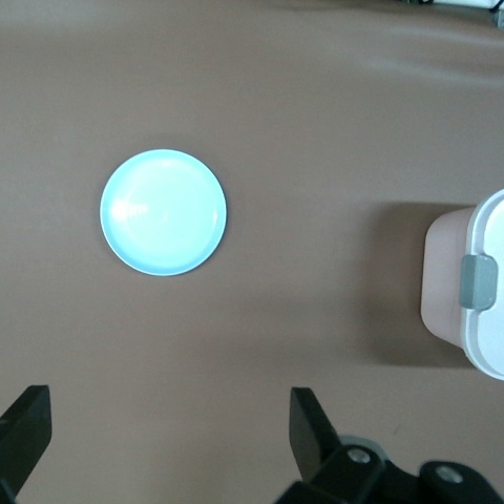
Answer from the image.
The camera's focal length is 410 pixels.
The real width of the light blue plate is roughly 19 cm.
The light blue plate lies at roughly 61 cm from the camera.
